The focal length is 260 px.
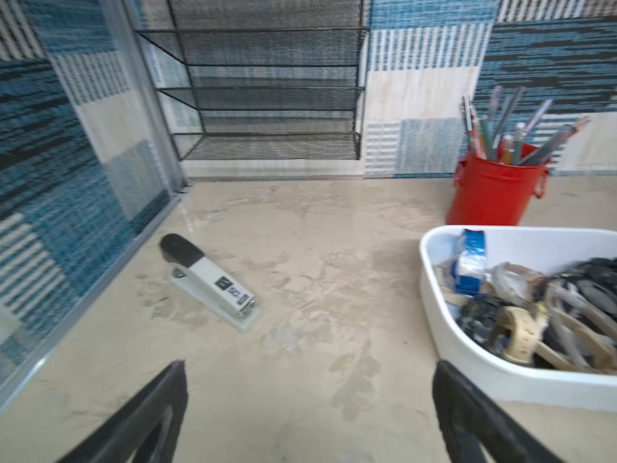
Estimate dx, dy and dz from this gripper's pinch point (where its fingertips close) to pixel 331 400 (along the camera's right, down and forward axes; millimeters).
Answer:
(19, 88, 129)

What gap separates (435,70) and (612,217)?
360mm

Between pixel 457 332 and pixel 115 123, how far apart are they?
579mm

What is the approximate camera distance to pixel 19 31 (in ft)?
1.028

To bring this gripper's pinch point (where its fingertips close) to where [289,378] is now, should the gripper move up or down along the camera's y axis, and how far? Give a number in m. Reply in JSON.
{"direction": "down", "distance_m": 0.079}

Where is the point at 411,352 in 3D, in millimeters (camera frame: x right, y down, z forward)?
(100, 110, 253)

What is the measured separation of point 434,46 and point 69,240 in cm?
66.1

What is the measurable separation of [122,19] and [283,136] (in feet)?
1.058

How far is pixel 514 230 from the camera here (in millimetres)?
286

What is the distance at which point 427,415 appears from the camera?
0.213 metres

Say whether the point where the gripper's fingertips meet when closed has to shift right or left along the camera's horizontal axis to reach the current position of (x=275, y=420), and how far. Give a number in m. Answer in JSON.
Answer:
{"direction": "left", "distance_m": 0.028}

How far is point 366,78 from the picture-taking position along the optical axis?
1.592ft

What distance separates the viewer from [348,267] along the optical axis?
13.61 inches

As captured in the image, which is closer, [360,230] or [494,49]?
[360,230]

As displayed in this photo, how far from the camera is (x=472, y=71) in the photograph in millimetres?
465

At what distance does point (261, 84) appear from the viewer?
49.2cm

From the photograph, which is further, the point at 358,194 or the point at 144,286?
the point at 358,194

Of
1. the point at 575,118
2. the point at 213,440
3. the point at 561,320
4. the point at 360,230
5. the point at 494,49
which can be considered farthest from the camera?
the point at 575,118

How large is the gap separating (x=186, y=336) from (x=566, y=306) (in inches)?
14.27

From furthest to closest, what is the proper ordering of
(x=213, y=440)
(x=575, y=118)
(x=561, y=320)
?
1. (x=575, y=118)
2. (x=561, y=320)
3. (x=213, y=440)

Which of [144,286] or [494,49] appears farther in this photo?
[494,49]

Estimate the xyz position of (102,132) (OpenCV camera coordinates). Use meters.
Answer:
(-0.343, -0.155, 0.433)

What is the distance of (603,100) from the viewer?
472 mm

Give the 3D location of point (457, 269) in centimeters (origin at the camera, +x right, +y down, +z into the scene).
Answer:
(14.5, 3.4, 25.0)

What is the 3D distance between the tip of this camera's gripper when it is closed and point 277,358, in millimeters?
177

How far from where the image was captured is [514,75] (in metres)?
0.464

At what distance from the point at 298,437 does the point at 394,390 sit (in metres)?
0.088
